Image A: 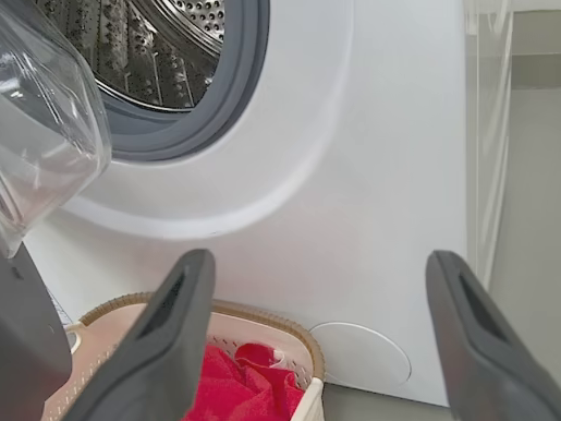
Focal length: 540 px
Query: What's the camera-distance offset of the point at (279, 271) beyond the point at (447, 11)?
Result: 193 mm
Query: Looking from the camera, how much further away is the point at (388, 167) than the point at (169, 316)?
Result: 289 mm
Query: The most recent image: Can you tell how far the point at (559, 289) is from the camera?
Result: 646 mm
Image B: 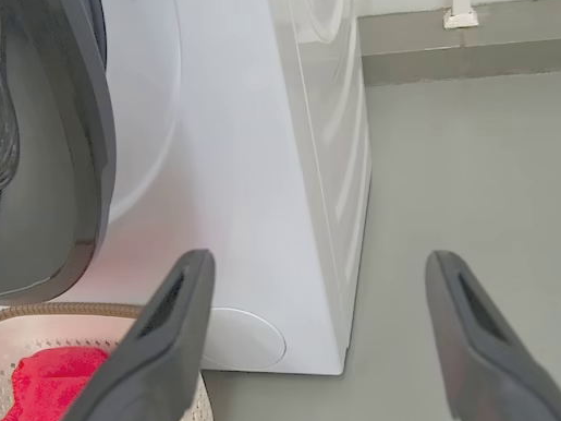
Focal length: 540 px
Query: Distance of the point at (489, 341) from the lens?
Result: 80 mm
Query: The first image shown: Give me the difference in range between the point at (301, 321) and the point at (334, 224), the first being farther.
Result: 99 mm
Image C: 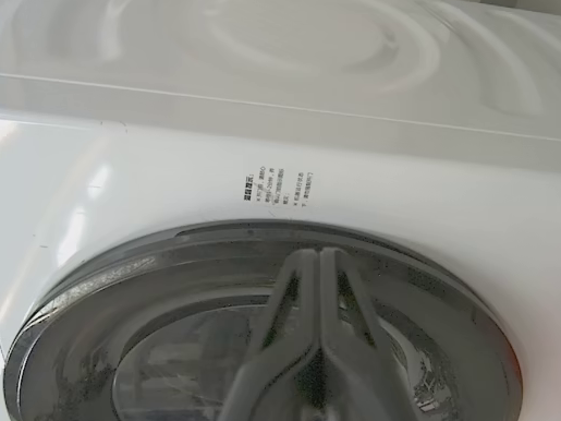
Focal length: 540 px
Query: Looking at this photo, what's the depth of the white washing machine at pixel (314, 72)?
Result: 448 mm
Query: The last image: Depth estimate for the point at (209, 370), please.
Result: 507 mm
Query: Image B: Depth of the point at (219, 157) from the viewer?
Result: 425 mm
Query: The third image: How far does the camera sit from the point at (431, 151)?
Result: 366 mm
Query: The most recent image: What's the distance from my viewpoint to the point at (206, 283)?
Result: 409 mm
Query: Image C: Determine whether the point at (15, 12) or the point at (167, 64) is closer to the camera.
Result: the point at (167, 64)
